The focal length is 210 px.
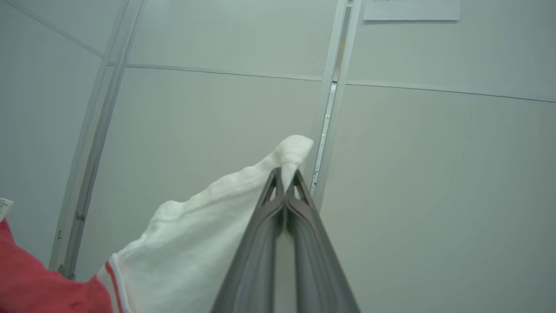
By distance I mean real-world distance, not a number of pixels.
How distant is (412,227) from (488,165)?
23.3cm

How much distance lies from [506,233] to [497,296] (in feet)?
0.475

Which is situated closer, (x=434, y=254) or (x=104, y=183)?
(x=434, y=254)

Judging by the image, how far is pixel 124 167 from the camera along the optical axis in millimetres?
681

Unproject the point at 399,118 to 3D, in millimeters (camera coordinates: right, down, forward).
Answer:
(313, -97, 548)

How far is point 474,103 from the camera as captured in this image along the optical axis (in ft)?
1.694

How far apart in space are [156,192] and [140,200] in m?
0.058

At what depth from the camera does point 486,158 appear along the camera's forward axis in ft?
1.626

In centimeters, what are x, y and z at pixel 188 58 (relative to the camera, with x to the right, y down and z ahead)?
(-29.4, -32.0, 69.9)

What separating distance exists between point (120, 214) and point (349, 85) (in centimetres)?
79.0

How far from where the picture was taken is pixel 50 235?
0.644 meters

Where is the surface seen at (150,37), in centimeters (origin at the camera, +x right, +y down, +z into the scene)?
(-44.7, -41.9, 73.7)

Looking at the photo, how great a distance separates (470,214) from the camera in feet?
1.609

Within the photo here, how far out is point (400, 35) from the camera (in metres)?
0.572

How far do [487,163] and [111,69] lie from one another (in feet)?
3.781

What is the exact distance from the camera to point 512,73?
0.502 meters

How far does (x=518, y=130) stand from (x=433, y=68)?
0.261m

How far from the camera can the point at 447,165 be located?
1.682ft

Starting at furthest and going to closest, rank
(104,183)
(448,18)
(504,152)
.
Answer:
(104,183) → (448,18) → (504,152)

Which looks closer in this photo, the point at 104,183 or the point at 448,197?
the point at 448,197

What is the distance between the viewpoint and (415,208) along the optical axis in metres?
0.515

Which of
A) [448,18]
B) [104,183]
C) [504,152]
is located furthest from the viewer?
[104,183]

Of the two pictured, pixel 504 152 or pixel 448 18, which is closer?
pixel 504 152
